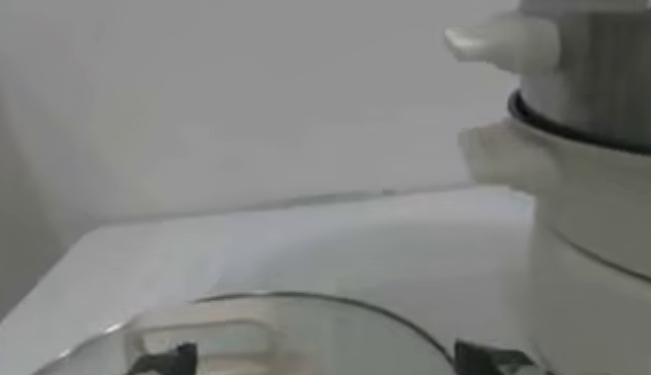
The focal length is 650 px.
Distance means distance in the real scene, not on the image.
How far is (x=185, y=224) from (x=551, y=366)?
1.386ft

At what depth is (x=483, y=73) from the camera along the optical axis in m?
0.660

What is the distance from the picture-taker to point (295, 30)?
0.646 metres

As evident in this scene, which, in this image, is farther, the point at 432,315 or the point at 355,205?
the point at 355,205

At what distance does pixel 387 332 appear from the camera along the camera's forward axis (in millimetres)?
427

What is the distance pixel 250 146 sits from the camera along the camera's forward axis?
2.239 feet

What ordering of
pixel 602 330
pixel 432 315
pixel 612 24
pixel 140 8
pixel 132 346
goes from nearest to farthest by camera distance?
pixel 612 24, pixel 602 330, pixel 132 346, pixel 432 315, pixel 140 8

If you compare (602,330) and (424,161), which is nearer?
(602,330)

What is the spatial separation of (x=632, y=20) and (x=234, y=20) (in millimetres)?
456

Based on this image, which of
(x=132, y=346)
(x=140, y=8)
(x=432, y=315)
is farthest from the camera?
(x=140, y=8)

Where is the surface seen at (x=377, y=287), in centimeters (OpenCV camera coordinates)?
(3.9, 7.7, 49.7)

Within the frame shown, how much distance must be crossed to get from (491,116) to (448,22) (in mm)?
106

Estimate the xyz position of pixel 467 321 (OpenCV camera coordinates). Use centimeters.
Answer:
(9.6, 9.0, 43.9)

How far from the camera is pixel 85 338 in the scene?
0.465 metres

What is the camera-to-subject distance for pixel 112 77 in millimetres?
659

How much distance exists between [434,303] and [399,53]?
288mm

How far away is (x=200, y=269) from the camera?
56.2 cm

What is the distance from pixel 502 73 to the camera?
66.1 cm

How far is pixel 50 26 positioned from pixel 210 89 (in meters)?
0.174

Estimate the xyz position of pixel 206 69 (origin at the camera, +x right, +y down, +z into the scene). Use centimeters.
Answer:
(-12.2, -12.0, 65.7)

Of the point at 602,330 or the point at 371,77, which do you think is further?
the point at 371,77

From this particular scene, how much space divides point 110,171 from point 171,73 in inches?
5.06

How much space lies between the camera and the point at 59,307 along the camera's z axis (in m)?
0.521
